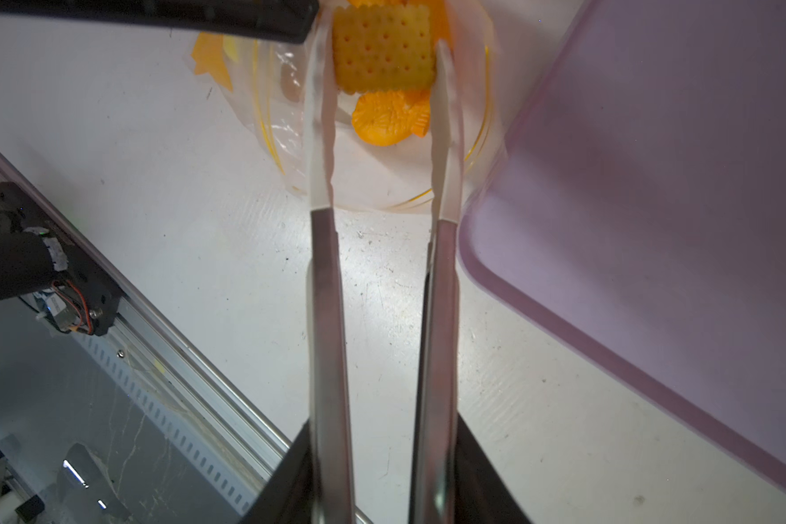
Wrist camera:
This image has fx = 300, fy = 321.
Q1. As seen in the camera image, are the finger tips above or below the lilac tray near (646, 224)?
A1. below

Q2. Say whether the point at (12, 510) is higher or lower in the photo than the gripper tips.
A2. lower

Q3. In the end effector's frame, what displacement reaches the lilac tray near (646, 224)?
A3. right 14.2 cm / up 2.9 cm / forward 9.4 cm

